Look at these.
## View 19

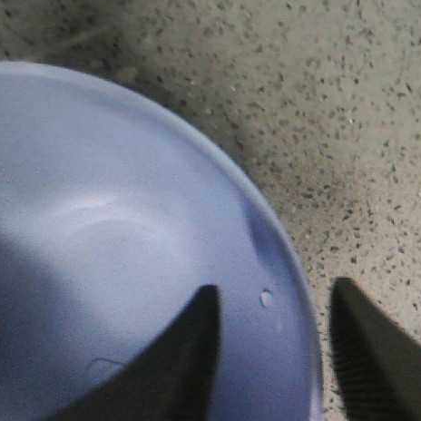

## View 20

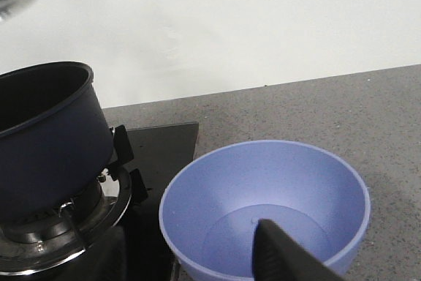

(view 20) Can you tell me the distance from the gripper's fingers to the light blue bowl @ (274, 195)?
9.2 inches
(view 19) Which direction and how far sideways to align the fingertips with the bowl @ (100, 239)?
left by 2.7 inches
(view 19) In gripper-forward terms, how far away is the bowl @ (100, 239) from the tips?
2.3 inches
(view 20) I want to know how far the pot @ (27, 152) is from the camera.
11.0 inches
